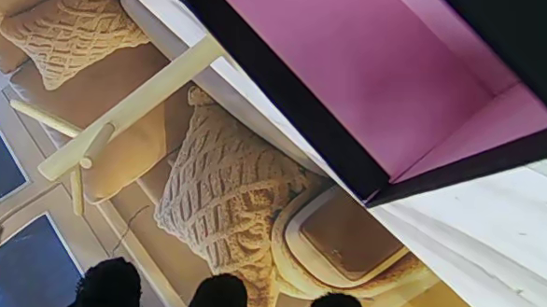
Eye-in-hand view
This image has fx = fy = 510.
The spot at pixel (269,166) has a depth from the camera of 62.1 cm.
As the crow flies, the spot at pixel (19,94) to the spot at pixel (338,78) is 66.8 cm.
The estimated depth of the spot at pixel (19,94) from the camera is 74.8 cm.
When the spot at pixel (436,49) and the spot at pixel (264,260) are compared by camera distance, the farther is the spot at pixel (264,260).
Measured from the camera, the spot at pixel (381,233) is 56.2 cm away.
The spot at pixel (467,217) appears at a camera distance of 34.1 cm.
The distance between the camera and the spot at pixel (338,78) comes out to 23.5 cm.
